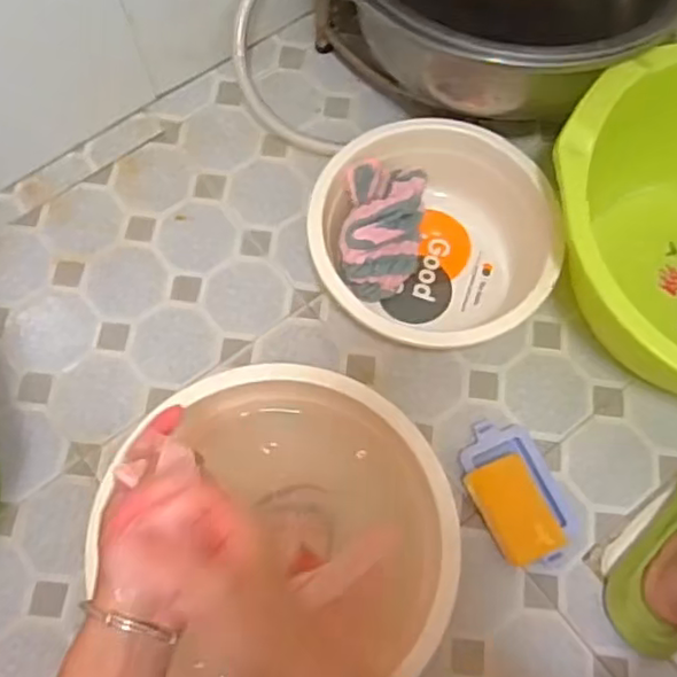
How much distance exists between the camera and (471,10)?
0.903 m

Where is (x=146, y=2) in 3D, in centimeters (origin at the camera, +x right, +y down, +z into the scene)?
(-21.5, -37.6, 80.6)

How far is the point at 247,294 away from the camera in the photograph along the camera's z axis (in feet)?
2.732

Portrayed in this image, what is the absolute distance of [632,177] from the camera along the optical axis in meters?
0.859

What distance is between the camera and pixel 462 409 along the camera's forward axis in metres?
0.772

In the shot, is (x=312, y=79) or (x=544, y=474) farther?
(x=312, y=79)

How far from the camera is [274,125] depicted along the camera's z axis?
2.998 feet

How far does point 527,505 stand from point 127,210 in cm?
56.5

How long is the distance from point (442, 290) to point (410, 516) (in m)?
0.278

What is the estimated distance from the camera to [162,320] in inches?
32.22

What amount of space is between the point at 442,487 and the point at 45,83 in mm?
622

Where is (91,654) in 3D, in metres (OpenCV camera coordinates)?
(-0.134, 0.172, 0.391)

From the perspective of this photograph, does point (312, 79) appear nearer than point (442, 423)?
No

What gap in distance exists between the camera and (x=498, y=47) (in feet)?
2.275

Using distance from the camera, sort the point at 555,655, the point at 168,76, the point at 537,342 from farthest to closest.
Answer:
the point at 168,76
the point at 537,342
the point at 555,655

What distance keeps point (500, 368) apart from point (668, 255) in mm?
259

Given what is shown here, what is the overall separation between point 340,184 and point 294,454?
299 mm

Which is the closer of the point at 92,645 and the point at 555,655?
the point at 92,645

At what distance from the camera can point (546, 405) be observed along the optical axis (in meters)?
0.793

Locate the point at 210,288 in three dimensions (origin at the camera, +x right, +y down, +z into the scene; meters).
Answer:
(-0.148, -0.058, 0.834)

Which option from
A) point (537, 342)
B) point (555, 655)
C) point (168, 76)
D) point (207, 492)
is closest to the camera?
point (207, 492)

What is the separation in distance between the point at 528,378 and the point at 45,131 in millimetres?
637

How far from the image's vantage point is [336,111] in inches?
35.95
